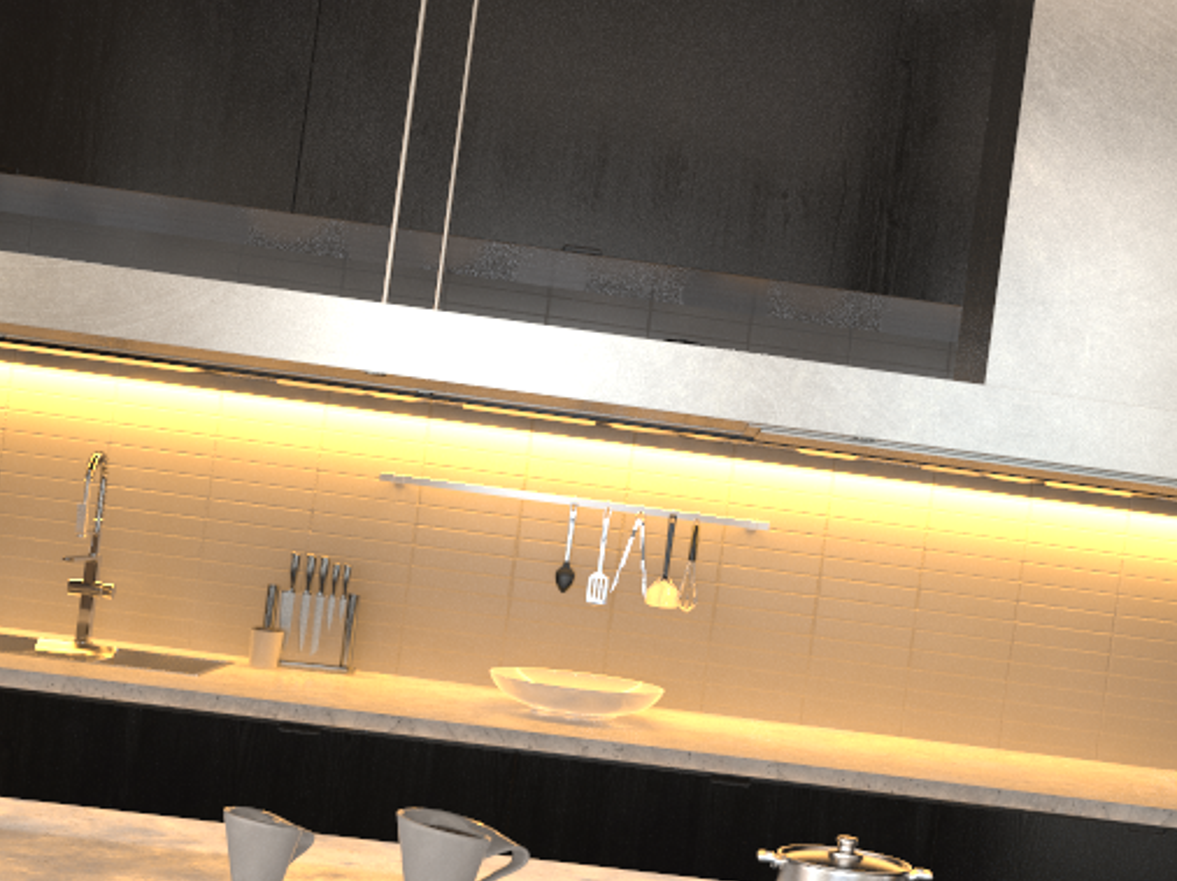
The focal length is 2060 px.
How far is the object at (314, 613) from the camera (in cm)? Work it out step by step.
Opposite edges: (307, 553), (308, 670)
Actual span ≈ 34.3 cm
Apparent span = √((308 − 307)² + (670 − 553)²) = 117 px
Distance from the camera = focal length × actual span ÷ apparent span = 2060 × 34.3 ÷ 117 = 603.9 cm
